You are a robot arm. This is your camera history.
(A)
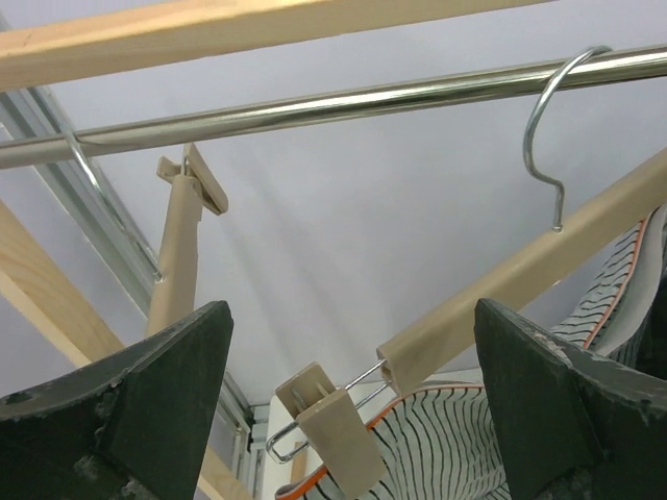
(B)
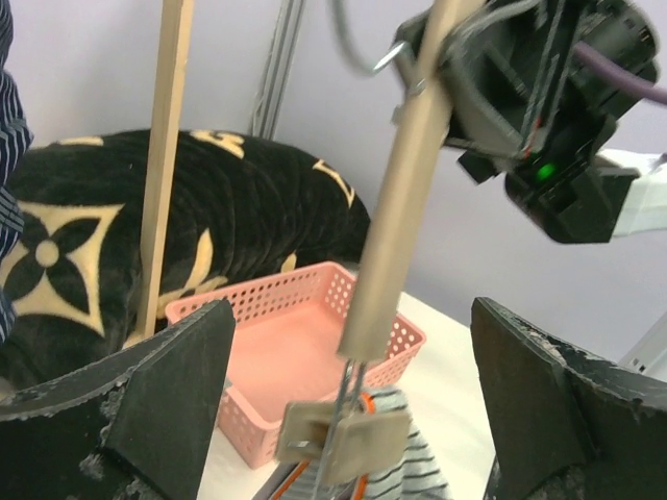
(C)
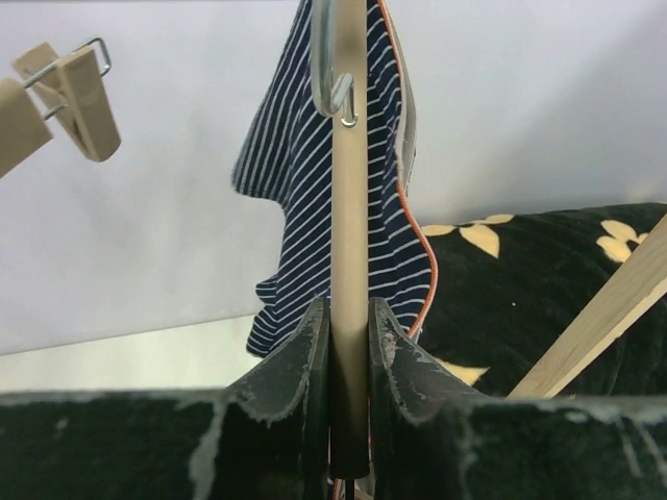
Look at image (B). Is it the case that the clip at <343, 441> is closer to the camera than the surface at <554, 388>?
No.

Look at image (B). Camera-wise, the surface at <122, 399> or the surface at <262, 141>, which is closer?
The surface at <122, 399>.

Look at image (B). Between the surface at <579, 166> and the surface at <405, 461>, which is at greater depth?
The surface at <579, 166> is further.

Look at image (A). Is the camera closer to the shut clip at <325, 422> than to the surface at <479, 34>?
Yes.

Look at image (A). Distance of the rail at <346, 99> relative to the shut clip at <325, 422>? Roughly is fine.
It comes to 11 centimetres.

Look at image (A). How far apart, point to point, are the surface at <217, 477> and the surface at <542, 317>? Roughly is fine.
I get 46 centimetres.

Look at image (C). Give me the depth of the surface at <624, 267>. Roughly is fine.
Depth: 25 centimetres.

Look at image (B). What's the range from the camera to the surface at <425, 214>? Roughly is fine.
88 centimetres from the camera.

